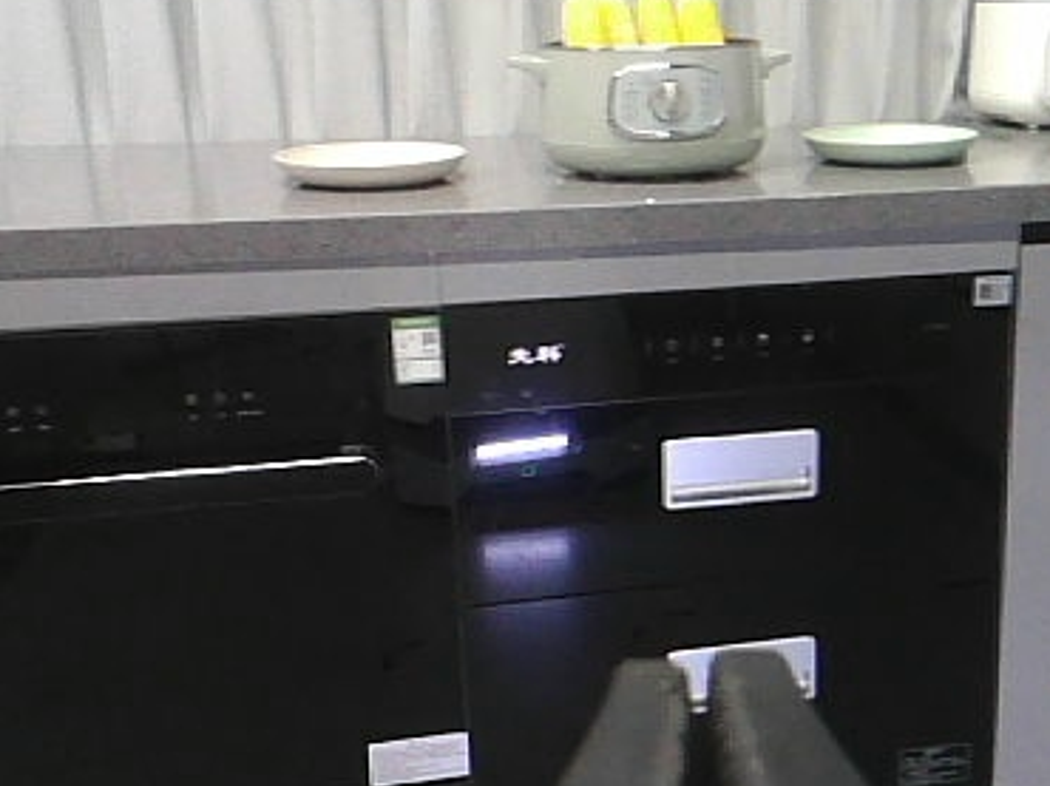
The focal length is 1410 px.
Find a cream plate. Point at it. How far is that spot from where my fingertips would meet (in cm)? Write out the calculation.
Where the fingertips would meet: at (695, 748), depth ≈ 12.0 cm
Cream plate: at (341, 160), depth ≈ 151.1 cm
Forward = object depth − fingertip depth = 151.1 − 12.0 = 139.1 cm
Right of the fingertips ≈ -37.5 cm
Down from the fingertips ≈ -28.4 cm
Straight-line distance = √(forward² + right² + down²) = √(139.1² + (-37.5)² + (-28.4)²) = 146.8 cm
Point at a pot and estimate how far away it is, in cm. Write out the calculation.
Pixel: (625, 109)
Edges: (649, 48), (651, 178)
Size in pixels = √((651 − 649)² + (178 − 48)²) = 130 px
True size ≈ 12.8 cm
Depth = focal length × true size ÷ size in pixels = 1410 × 12.8 ÷ 130 = 138.8 cm
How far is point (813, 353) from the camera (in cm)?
141.3
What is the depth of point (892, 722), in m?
1.587
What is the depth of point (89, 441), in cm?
128.0
